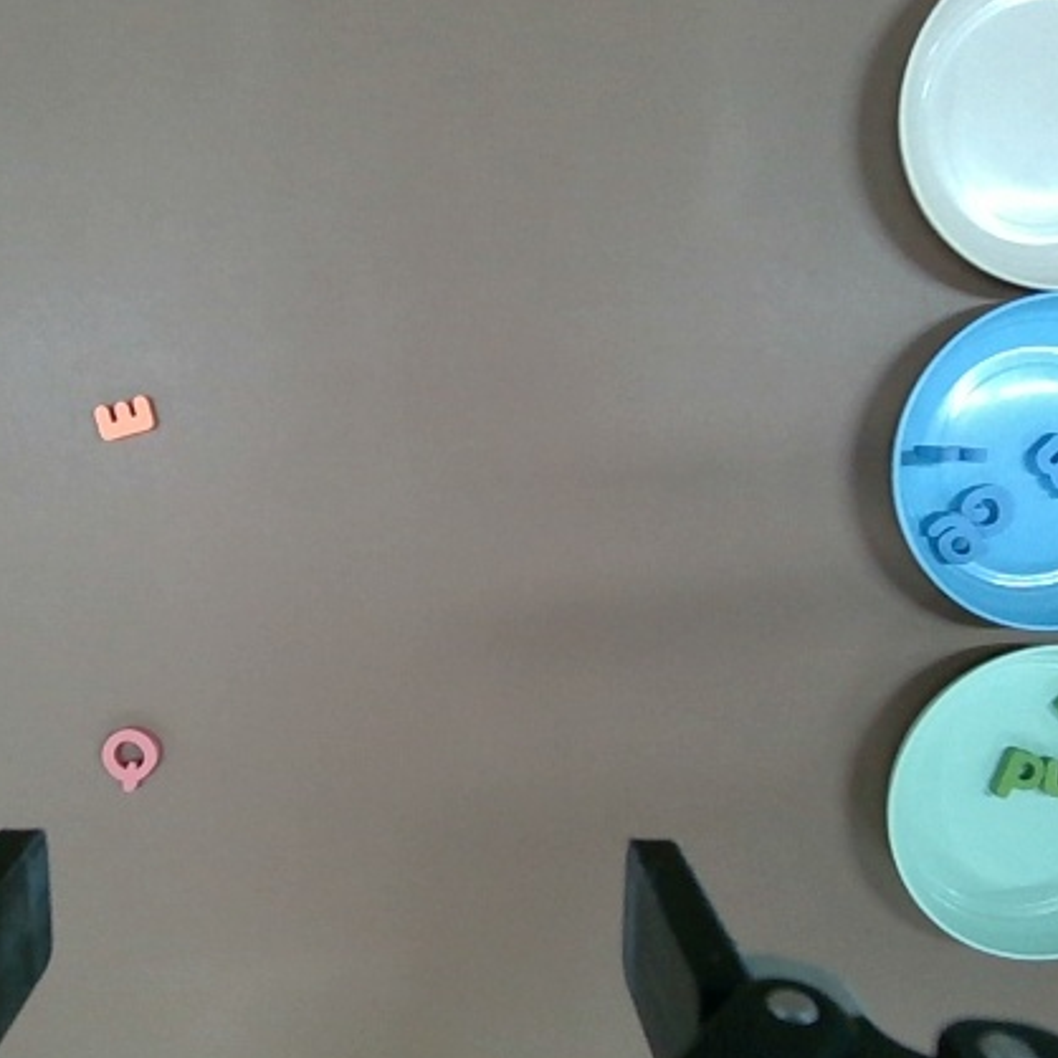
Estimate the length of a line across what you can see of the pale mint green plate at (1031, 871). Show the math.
Actual size ~ 19.9 cm
Edge pixels: (1045, 646), (1045, 958)
Size in pixels = 958 - 646 = 312 px
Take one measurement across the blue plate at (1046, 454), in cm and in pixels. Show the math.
Actual size ~ 19.6 cm
Edge pixels: (1046, 294), (1046, 628)
Size in pixels = 628 - 294 = 334 px
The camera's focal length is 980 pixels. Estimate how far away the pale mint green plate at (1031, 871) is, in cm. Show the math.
Depth = focal length * actual size / size in pixels = 980 * 19.9 / 312 = 62.5 cm
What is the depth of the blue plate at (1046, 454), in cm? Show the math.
Depth = focal length * actual size / size in pixels = 980 * 19.6 / 334 = 57.5 cm
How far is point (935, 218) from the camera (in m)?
0.557
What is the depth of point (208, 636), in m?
0.592
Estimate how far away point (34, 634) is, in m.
0.590
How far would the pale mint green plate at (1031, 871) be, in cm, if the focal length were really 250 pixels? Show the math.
Depth = focal length * actual size / size in pixels = 250 * 19.9 / 312 = 15.9 cm
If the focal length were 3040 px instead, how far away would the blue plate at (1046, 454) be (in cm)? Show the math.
Depth = focal length * actual size / size in pixels = 3040 * 19.6 / 334 = 178.4 cm
